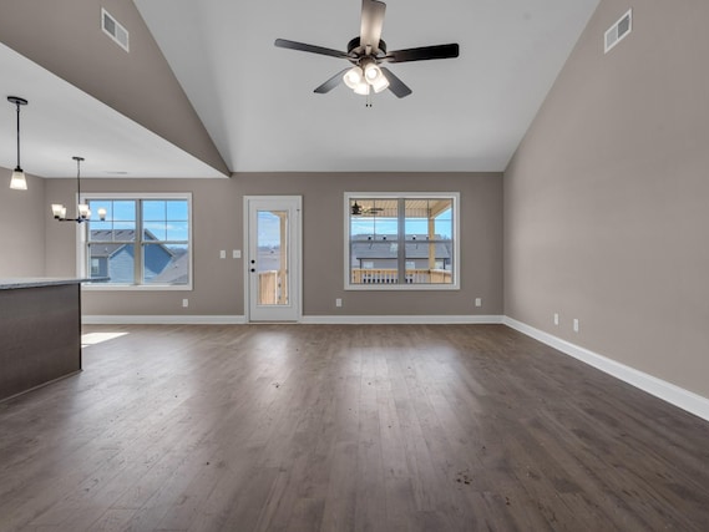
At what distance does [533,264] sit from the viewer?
5334 mm

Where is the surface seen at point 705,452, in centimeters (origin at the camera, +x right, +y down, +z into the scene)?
(197, 105, 213)

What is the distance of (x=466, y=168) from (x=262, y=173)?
135 inches

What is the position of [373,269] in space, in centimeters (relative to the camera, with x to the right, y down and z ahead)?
(33, 7, 679)

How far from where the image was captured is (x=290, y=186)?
6.63m

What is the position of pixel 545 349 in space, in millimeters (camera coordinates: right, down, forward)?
(2290, 1001, 4614)

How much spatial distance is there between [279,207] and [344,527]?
5589 mm

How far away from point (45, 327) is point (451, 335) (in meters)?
4.60

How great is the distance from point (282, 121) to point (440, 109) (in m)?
2.18

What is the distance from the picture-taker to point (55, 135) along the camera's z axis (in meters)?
4.51

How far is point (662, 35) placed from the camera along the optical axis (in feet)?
9.72

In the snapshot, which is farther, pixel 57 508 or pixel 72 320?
pixel 72 320

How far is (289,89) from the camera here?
16.2ft

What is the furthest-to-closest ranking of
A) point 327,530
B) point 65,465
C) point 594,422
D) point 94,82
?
point 94,82 → point 594,422 → point 65,465 → point 327,530

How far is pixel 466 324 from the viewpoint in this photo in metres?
6.41

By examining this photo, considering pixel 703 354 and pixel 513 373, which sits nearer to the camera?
pixel 703 354

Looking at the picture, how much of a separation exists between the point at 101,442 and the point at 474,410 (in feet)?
7.88

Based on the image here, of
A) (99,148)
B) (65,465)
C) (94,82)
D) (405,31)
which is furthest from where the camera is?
(99,148)

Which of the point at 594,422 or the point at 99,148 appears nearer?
the point at 594,422

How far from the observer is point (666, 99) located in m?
2.94

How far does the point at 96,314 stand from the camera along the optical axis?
6.73 meters

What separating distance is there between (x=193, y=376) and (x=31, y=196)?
5.19 m

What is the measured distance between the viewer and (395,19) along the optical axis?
13.3 ft
